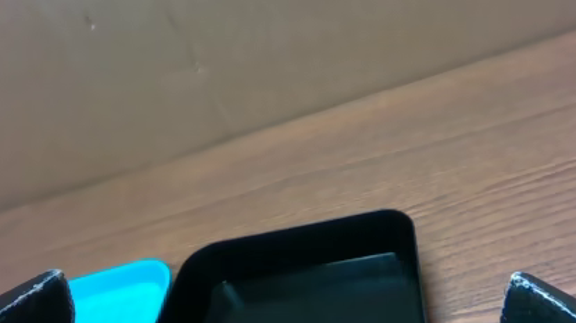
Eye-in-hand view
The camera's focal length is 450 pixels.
Query: Estimate the camera's range to point (110, 248). [cm] A rough figure will do.
Result: 52 centimeters
Query: Guess how far point (115, 151) is from the lens. [cm] A rough figure will do.
Result: 68 centimeters
Query: How much distance separates the camera from point (268, 261), in cm? A rough figure will do.
Result: 37 centimeters
Query: Is point (249, 104) farther from the camera than point (544, 173), or is it the other way around?
Result: point (249, 104)
